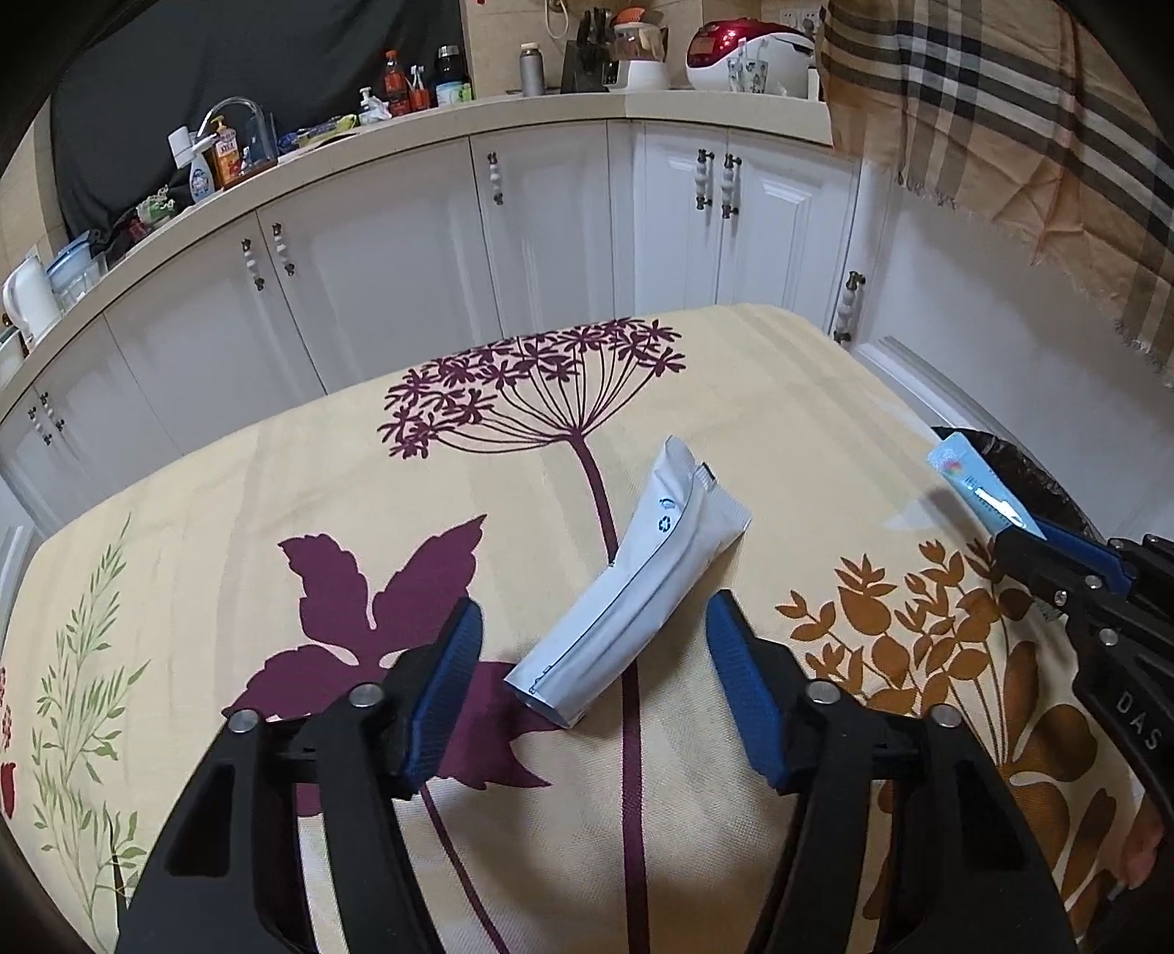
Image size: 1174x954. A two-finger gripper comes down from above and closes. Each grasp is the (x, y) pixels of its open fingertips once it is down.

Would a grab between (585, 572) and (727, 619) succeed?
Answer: Yes

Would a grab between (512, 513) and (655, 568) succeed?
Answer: No

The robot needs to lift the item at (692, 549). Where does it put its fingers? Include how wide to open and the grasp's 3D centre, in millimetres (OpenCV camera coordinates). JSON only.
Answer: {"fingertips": [[584, 557], [729, 616]], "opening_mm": 50, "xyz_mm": [19, 29, 136]}

